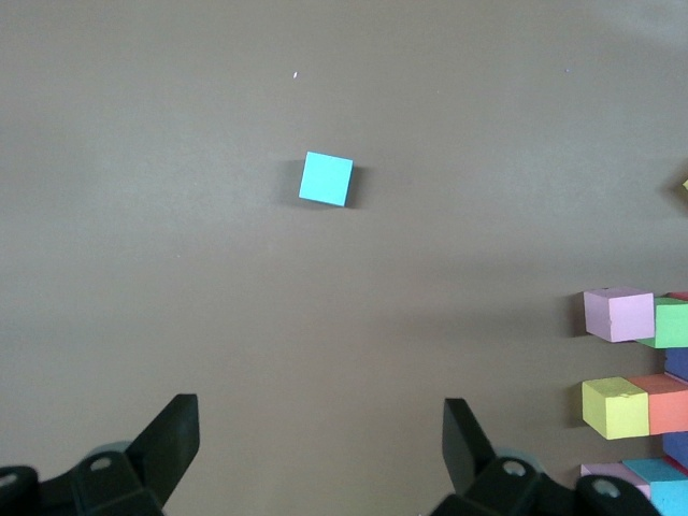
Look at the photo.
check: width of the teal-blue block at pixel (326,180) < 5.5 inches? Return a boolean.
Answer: True
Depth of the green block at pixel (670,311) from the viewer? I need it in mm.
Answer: 551 millimetres
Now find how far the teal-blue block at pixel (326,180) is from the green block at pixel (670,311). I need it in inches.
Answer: 19.3 inches
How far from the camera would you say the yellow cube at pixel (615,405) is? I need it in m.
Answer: 0.568 metres
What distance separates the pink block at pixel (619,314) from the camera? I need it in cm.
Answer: 55.1 centimetres
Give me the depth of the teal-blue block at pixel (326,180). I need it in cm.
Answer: 53.3 centimetres
